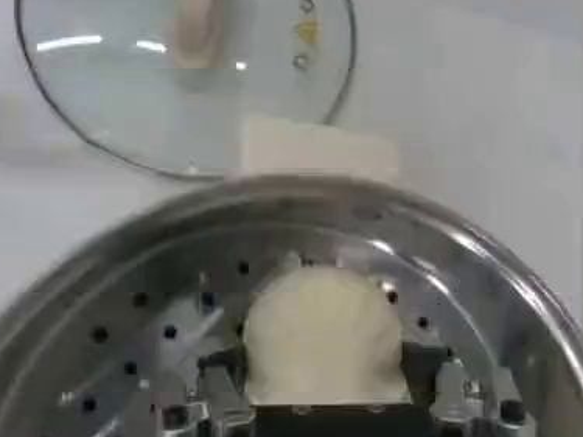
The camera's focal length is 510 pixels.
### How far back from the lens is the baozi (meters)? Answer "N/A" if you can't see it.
0.192

